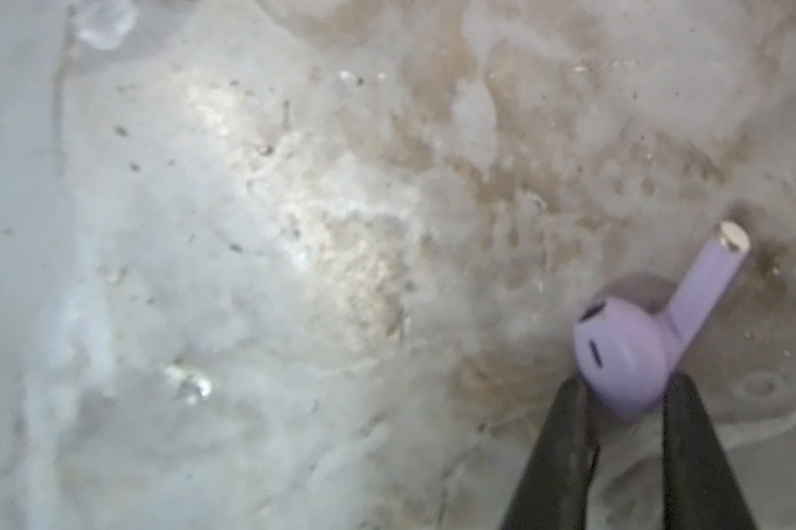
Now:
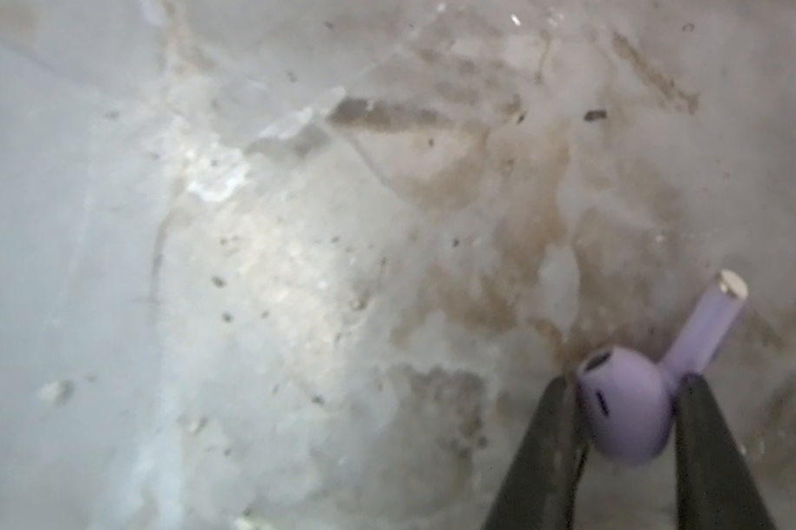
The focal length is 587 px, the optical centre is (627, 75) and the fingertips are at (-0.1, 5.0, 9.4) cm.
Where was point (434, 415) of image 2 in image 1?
[355, 260]
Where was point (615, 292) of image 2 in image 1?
[535, 128]
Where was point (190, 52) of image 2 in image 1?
out of view
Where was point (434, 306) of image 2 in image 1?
[343, 148]
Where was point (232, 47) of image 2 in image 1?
out of view
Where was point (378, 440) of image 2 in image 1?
[301, 287]
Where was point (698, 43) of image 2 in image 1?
out of view
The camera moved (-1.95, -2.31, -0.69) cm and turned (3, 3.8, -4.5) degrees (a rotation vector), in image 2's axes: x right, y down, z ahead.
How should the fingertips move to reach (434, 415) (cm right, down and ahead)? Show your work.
Same point in image 1: (355, 260)
Lens distortion: small
With the camera's turn undone = (355, 260) rotated by (-3, -3.8, 4.5) degrees = (285, 277)
Disparity in x = 285 - 434 = -149 px
Pixels from centre = 285 - 627 = -342 px
Depth = (focal length * move right - pixels from centre * move ahead) / disparity = (587 * (-1.95) - (-342) * (-0.69)) / (-149) = (-1144.65 - 235.98) / (-149) = -1380.63 / (-149) = 9.3 cm
Right of the camera: about -3.1 cm
Down from the camera: about 5.0 cm
Offset = (right, down, depth) - fingertips = (-3.1, 5.0, 9.3) - (-0.1, 5.0, 9.4) = (-3.0, 0.0, -0.1) cm
Is that point where the fingertips would close? maybe
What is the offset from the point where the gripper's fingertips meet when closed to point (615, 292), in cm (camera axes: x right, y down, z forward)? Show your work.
Same point in image 1: (535, 128)
Lens distortion: small
With the camera's turn undone = (535, 128) rotated by (-3, -3.8, 4.5) degrees = (489, 151)
Disparity in y = 151 - 292 = -141 px
Pixels from centre = 151 - 75 = 76 px
Depth = (focal length * move down - pixels from centre * move ahead) / disparity = (587 * (-2.31) - 76 * (-0.69)) / (-141) = (-1355.97 - (-52.44)) / (-141) = -1303.53 / (-141) = 9.2 cm
Right of the camera: about -0.2 cm
Down from the camera: about 3.2 cm
Offset = (right, down, depth) - fingertips = (-0.2, 3.2, 9.2) - (-0.1, 5.0, 9.4) = (-0.1, -1.8, -0.2) cm
Is that point where the fingertips would close? maybe
